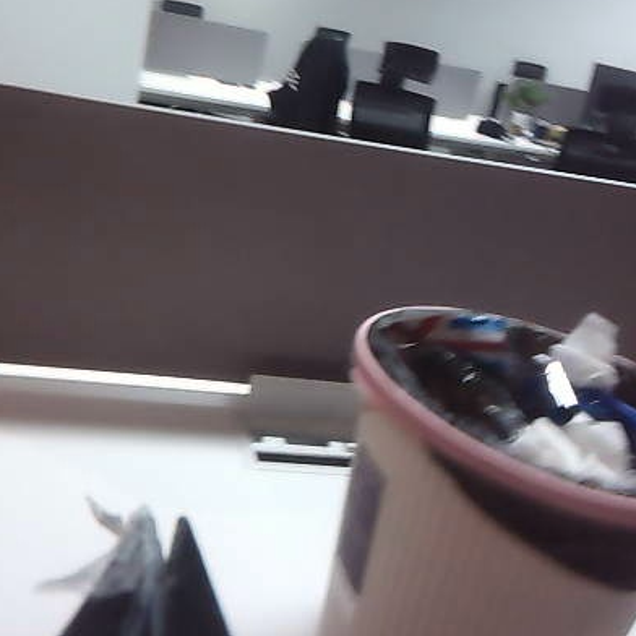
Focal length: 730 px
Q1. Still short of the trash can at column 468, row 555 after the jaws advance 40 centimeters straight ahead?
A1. No

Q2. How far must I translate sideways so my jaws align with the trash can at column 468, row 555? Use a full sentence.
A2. The side-to-side move that centers the gripper on the trash can at column 468, row 555 is 14.4 centimeters right.

